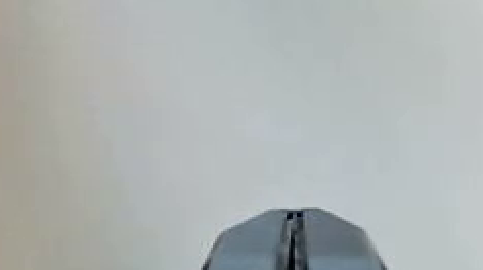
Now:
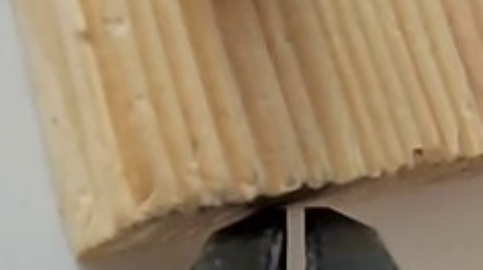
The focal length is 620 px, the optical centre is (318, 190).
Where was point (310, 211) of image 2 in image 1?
on the gripper
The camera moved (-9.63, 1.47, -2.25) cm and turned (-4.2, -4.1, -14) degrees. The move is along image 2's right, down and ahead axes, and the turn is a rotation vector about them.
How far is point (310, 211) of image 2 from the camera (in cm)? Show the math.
Same point in image 1: it moves with the camera, so can't triangulate
Estimated depth: about 8.6 cm
